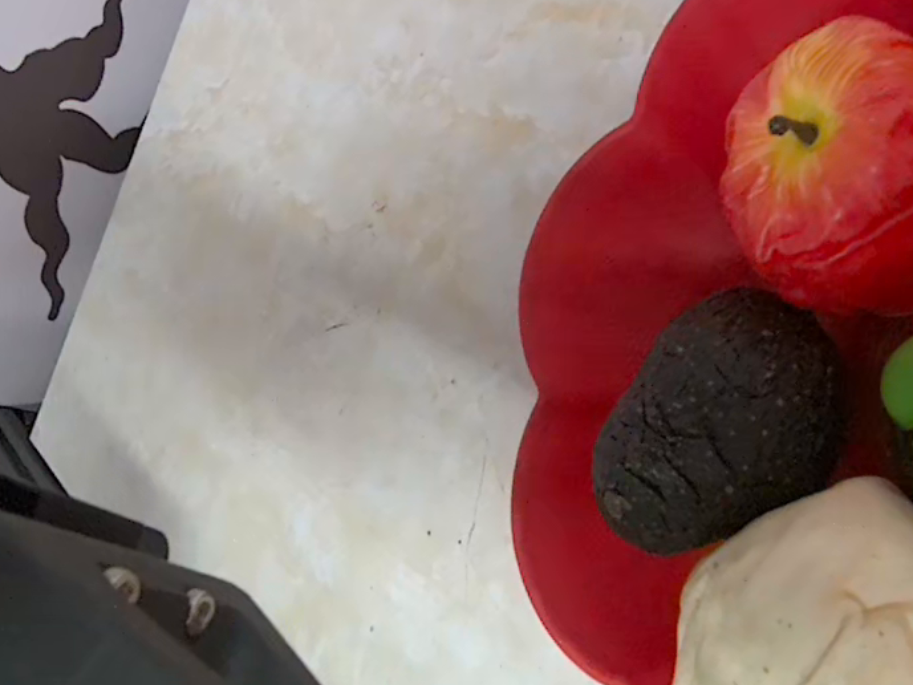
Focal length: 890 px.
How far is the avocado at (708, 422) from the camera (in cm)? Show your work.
Real size ≈ 7.2 cm
Edge pixels: (593, 482), (838, 355)
Size in pixels = √((838 − 593)² + (482 − 355)²) = 276 px
Distance from the camera = focal length × real size / size in pixels = 890 × 7.2 / 276 = 23.2 cm
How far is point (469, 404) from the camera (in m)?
0.374
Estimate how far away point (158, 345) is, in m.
0.559
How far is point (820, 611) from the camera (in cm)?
19.3
